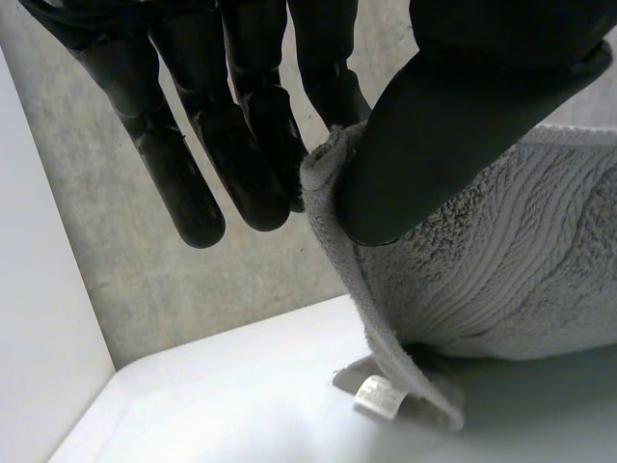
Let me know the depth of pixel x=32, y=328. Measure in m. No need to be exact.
~0.46 m
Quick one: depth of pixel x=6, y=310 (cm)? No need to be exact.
~43 cm
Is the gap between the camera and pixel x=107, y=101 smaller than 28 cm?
No
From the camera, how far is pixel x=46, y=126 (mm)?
~591 mm
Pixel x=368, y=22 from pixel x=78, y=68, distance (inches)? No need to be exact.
~19 in
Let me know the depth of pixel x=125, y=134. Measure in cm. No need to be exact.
~61 cm
